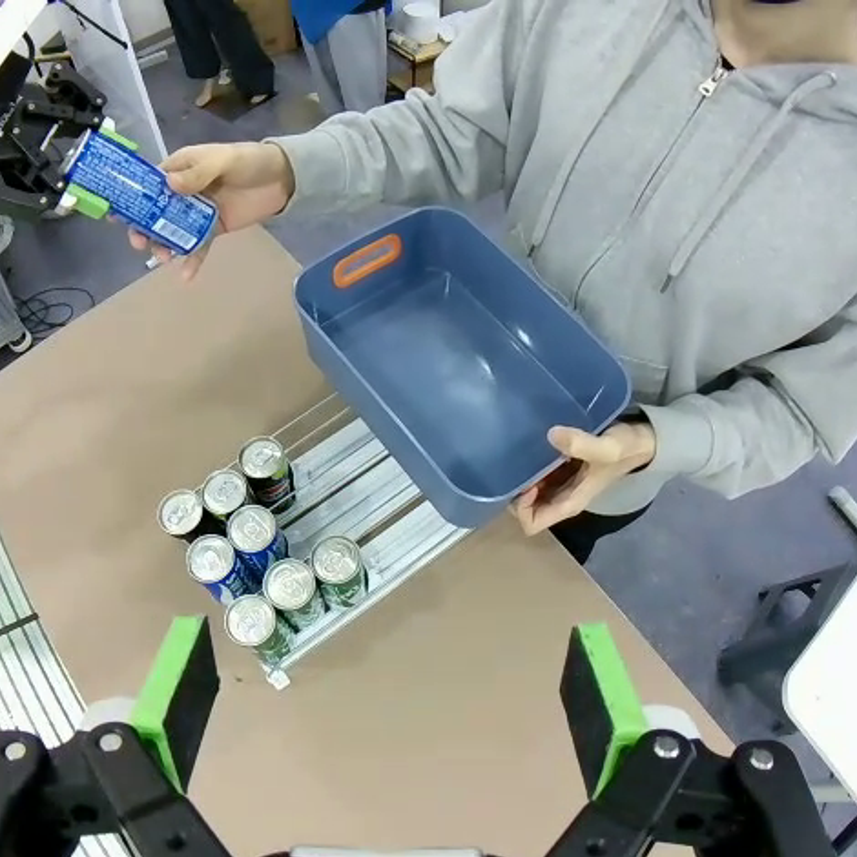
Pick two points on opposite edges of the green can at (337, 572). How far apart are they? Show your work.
Physical span ~ 4.5 cm
Endpoints: (318, 579), (361, 565)
Span in the image = sqrt((361 - 318)**2 + (579 - 565)**2) = 45 px
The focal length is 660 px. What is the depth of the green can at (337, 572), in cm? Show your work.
Depth = focal length * physical span / span in the image = 660 * 4.5 / 45 = 66.0 cm
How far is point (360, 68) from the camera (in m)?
2.01
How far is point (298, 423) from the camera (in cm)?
87.4
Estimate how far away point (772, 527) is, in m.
1.70
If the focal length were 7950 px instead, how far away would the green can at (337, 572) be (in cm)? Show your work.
Depth = focal length * physical span / span in the image = 7950 * 4.5 / 45 = 795.0 cm
